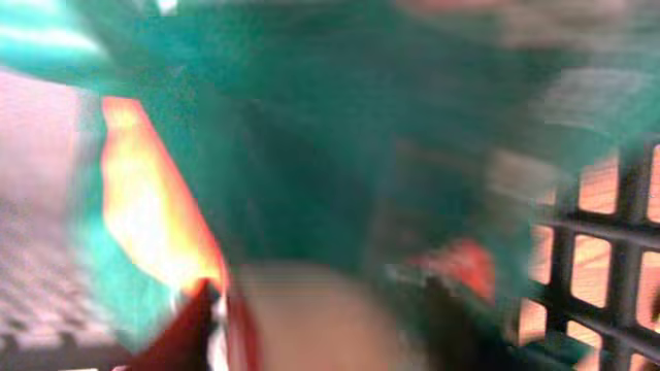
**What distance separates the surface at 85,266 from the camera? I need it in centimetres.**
~25.6 centimetres

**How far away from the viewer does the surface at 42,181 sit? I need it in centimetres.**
~24.5 centimetres

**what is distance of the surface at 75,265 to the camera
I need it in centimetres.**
~25.5 centimetres

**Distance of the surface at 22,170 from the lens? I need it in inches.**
~9.5 inches

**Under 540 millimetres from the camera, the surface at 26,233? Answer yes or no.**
Yes

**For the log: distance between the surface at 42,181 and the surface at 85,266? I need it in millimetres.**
~70 millimetres

